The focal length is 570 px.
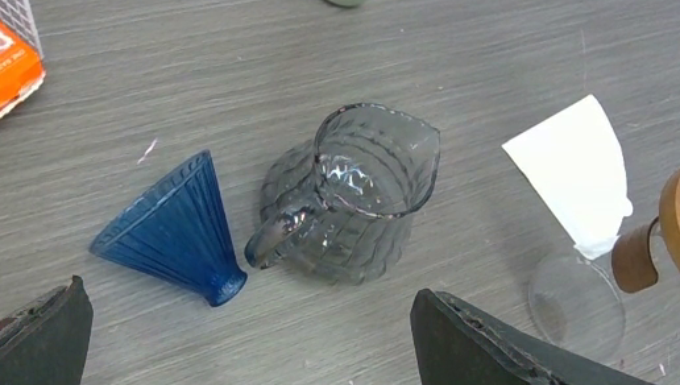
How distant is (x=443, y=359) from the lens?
12.7 centimetres

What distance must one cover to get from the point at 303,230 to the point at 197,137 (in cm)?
12.8

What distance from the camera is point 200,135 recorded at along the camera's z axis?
1.374 feet

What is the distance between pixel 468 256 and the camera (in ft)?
1.469

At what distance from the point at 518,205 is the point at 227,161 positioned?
0.239 meters

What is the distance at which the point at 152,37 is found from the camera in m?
0.442

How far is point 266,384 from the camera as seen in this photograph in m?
0.357

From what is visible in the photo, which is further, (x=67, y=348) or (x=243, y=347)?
(x=243, y=347)

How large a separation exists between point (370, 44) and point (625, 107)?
0.252 m

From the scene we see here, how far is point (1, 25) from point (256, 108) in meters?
0.187

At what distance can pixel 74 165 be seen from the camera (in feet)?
1.238

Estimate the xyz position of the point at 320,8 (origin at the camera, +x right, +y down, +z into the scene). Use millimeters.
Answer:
(-19, -160, 510)

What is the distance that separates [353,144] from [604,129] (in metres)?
0.296

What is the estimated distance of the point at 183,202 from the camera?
0.315 meters

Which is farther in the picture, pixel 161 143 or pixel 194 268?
pixel 161 143

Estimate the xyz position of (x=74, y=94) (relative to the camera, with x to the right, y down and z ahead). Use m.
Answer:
(-0.194, -0.072, 0.400)

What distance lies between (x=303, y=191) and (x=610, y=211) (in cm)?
30.2

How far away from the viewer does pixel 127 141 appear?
398 mm

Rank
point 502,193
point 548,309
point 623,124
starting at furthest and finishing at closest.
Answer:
point 623,124, point 502,193, point 548,309

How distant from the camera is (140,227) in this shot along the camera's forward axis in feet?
0.997

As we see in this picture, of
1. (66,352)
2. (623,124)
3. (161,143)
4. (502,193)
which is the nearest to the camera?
(66,352)

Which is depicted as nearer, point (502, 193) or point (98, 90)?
point (98, 90)

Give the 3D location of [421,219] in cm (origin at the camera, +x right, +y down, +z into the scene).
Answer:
(6.0, 2.1, 44.9)
